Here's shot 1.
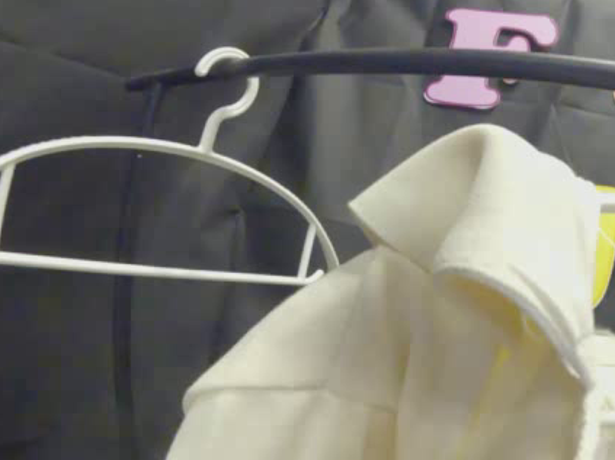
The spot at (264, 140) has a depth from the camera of 111.1 centimeters.
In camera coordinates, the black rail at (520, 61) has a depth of 22.5 centimeters.
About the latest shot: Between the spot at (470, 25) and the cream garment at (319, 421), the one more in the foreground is the cream garment at (319, 421).
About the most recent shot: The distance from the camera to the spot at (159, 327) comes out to 95.3 centimeters.
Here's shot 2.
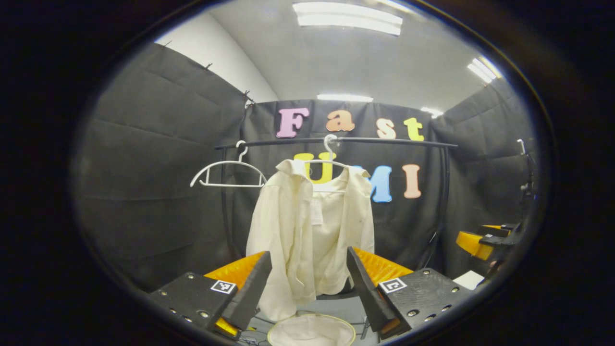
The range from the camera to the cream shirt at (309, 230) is 39.5 centimeters.
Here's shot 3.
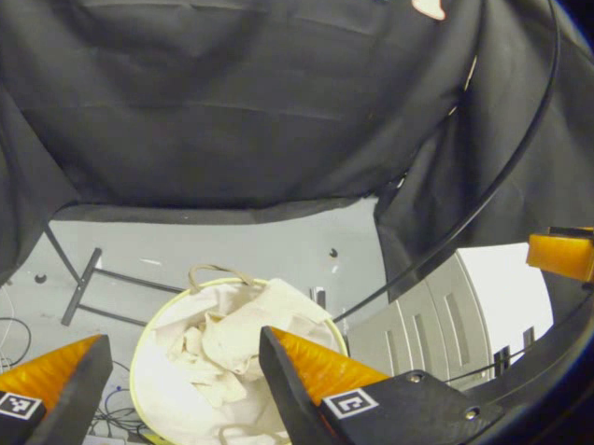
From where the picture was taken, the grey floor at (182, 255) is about 105.7 centimeters away.
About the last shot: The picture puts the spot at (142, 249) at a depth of 100.6 centimeters.
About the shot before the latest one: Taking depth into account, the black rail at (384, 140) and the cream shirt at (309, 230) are 39.5 centimeters apart.
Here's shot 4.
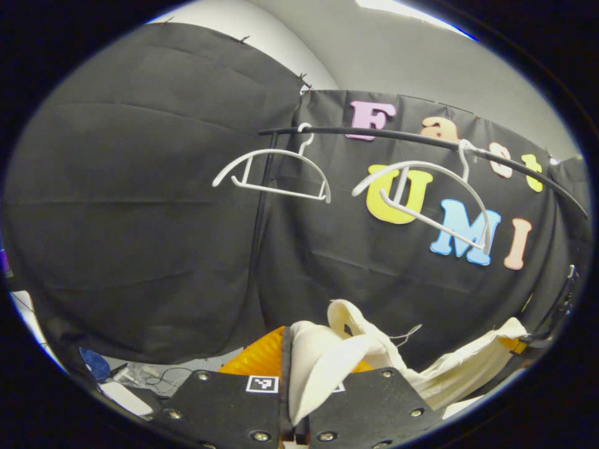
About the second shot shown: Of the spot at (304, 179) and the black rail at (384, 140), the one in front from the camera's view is the spot at (304, 179).
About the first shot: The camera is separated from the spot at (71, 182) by 77.6 centimeters.
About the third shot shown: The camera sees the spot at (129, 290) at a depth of 91.5 centimeters.
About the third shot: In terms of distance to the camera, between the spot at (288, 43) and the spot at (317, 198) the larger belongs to the spot at (317, 198).
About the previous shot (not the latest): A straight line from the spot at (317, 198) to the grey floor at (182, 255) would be 65.6 centimeters long.
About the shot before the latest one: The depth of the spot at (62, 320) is 76.6 centimeters.
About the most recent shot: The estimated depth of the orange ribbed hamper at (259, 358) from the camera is 8.6 centimeters.
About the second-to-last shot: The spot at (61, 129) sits 68.6 centimeters from the camera.
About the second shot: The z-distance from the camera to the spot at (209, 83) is 86.9 centimeters.
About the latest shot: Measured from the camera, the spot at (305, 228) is 108.6 centimeters away.
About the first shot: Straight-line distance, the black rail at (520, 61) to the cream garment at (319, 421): 22.9 centimeters.
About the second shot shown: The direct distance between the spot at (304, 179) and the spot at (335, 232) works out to 28.3 centimeters.
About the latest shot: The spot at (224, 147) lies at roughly 81.6 centimeters from the camera.
